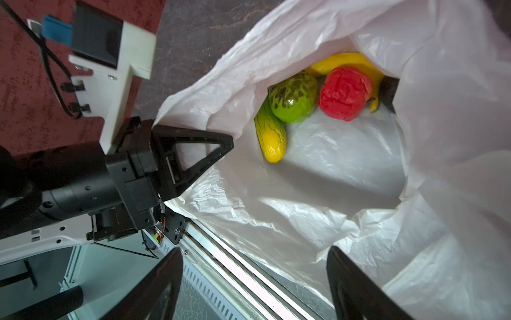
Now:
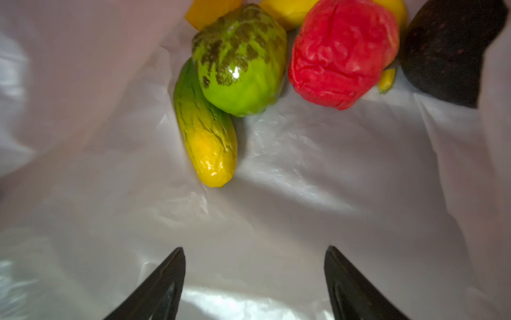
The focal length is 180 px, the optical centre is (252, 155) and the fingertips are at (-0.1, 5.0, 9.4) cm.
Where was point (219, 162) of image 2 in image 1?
[277, 147]
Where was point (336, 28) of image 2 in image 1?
[341, 84]
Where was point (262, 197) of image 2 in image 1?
[299, 170]
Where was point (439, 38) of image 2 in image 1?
[391, 88]
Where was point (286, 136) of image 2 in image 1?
[315, 136]
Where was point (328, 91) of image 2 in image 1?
[338, 112]
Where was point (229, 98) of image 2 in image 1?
[287, 114]
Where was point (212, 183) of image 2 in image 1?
[272, 159]
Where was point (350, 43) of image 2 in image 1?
[347, 90]
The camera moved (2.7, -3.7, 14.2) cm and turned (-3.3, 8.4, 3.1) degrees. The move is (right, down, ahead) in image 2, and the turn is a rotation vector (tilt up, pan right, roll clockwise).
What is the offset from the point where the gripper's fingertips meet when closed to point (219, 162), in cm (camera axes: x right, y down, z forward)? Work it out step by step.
Match in image 1: (277, 147)
Lens distortion: small
Without the rotation = (277, 147) rotated by (3.3, -8.4, -3.1) degrees = (250, 136)
Disparity in x = 250 - 219 = 31 px
Pixels from centre = 250 - 252 = -2 px
Depth = (focal length · move right - pixels from centre · move ahead) / disparity = (180 · 2.7 - (-2) · 14.2) / 31 = (486 - (-28.4)) / 31 = 514.4 / 31 = 16.6 cm
Right of the camera = (x - centre x) · depth / focal length = (219 - 252) · 16.6 / 180 = -3.0 cm
Down from the camera = (y - centre y) · depth / focal length = (162 - 155) · 16.6 / 180 = 0.6 cm
From the fingertips = (right, down, depth) - fingertips = (-3.0, 0.6, 16.6) - (-0.1, 5.0, 9.4) = (-2.9, -4.4, 7.2) cm
Between the fingers? no
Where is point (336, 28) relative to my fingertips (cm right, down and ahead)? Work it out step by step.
Match in image 1: (341, 84)
Lens distortion: small
Without the rotation = (341, 84) rotated by (3.3, -8.4, -3.1) degrees = (308, 72)
Disparity in y = 72 - 28 = 44 px
Pixels from centre = 72 - 155 = -83 px
Depth = (focal length · move down - pixels from centre · move ahead) / disparity = (180 · (-3.7) - (-83) · 14.2) / 44 = (-666 - (-1178.6)) / 44 = 512.6 / 44 = 11.7 cm
Right of the camera ≈ 5.5 cm
Down from the camera ≈ -7.8 cm
From the fingertips = (right, down, depth) - fingertips = (5.5, -7.8, 11.7) - (-0.1, 5.0, 9.4) = (5.6, -12.8, 2.3) cm
Between the fingers? no
